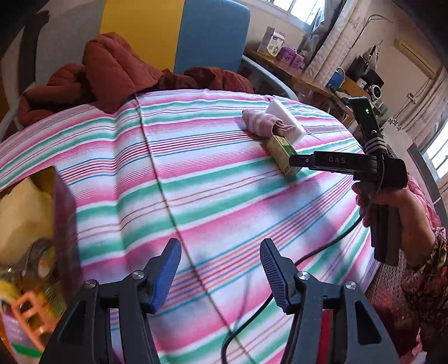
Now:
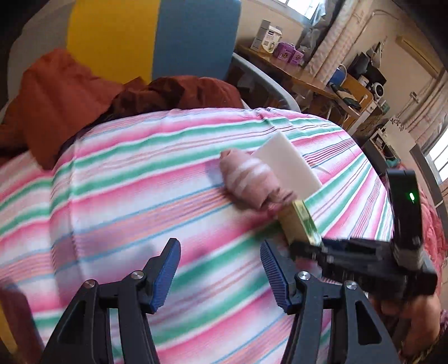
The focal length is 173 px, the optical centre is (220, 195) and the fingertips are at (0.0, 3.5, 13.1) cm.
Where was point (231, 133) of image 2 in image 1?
[248, 106]
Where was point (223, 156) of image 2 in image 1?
[244, 111]
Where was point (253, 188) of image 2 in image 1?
[265, 120]
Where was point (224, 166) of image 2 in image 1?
[246, 115]
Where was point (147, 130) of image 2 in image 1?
[193, 97]
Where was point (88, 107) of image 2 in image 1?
[147, 77]
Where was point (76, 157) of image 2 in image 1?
[140, 105]
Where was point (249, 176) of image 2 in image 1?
[261, 116]
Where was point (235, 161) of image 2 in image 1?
[252, 112]
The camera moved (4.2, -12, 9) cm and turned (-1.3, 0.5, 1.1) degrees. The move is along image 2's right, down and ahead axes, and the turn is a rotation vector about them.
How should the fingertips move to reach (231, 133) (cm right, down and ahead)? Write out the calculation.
In image 1: (248, 106)
Lens distortion: too large to triangulate
Depth by eye ≈ 27.4 cm
Right of the camera ≈ 1.8 cm
Down from the camera ≈ -10.3 cm
From the fingertips = (right, down, depth) - fingertips = (1.8, -10.3, 27.4) - (0.0, 3.5, 13.1) = (1.8, -13.8, 14.3) cm
Between the fingers? no
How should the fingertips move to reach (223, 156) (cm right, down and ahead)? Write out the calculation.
In image 1: (244, 111)
Lens distortion: too large to triangulate
Depth by eye ≈ 21.0 cm
Right of the camera ≈ 0.4 cm
Down from the camera ≈ -4.9 cm
From the fingertips = (right, down, depth) - fingertips = (0.4, -4.9, 21.0) - (0.0, 3.5, 13.1) = (0.4, -8.4, 7.9) cm
Between the fingers? no
